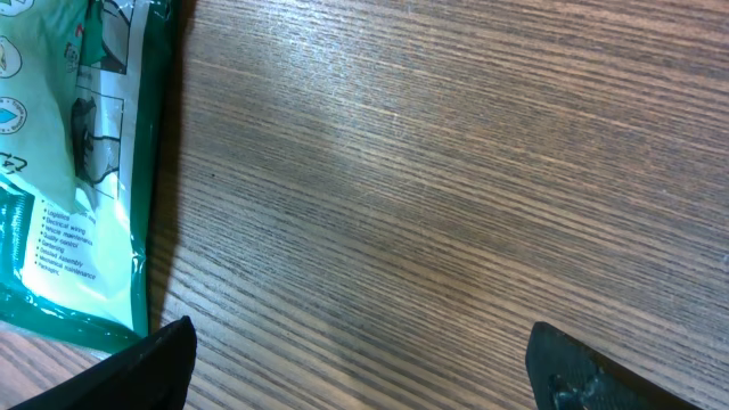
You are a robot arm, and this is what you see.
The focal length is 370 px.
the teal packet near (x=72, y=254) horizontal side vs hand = left
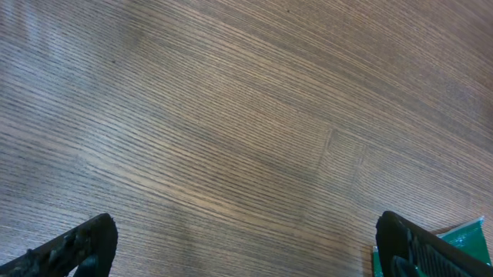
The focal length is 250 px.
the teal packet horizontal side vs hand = right
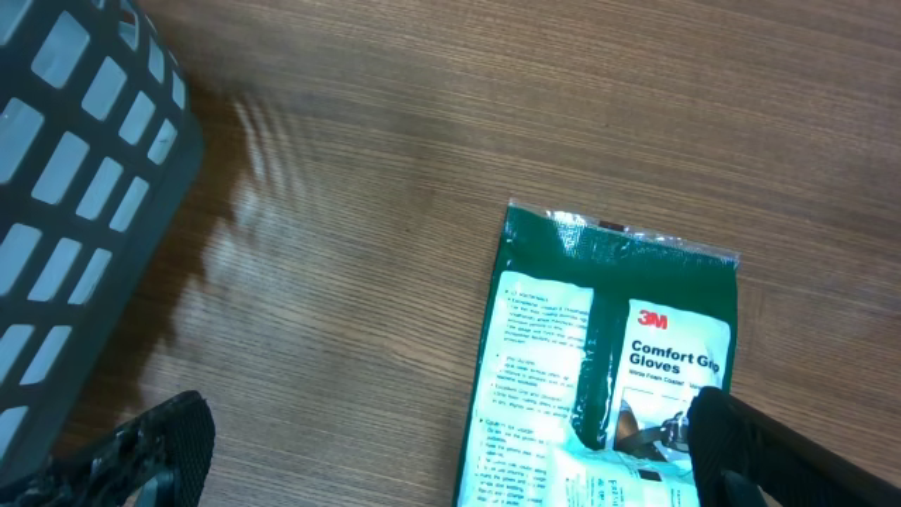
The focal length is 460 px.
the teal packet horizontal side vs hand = right
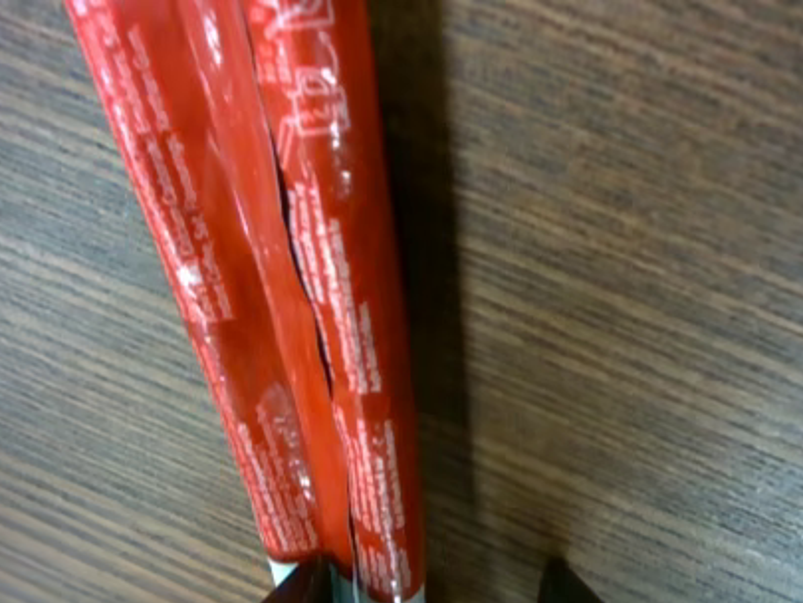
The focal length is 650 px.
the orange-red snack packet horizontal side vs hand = left
